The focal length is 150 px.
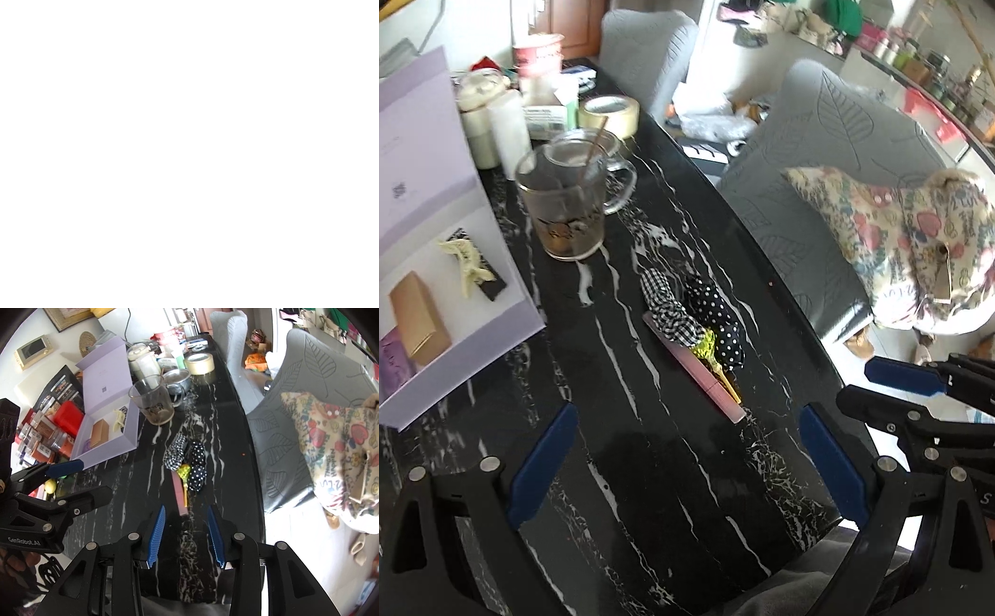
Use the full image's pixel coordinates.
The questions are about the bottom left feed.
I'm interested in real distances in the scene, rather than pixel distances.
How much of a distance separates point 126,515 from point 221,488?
0.669 feet

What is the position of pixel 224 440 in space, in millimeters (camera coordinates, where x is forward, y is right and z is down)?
(294, 79, -62)

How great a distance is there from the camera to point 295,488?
0.286 m

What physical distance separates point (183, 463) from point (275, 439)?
30.3 cm

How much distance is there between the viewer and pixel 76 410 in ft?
1.277

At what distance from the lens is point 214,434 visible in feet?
1.003

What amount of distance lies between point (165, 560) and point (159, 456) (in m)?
0.215

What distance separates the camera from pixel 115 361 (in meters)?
0.380

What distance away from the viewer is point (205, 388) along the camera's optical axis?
38.2 cm

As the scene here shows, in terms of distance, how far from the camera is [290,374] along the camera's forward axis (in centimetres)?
27.4

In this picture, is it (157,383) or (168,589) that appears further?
(157,383)

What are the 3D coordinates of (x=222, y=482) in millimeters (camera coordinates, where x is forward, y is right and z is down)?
(258, 66, 24)

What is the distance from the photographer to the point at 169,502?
0.269m

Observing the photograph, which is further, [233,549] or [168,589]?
[168,589]

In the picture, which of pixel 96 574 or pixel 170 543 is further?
pixel 170 543

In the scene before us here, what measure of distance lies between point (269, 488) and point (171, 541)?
31.9 cm

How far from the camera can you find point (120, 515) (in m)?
0.284
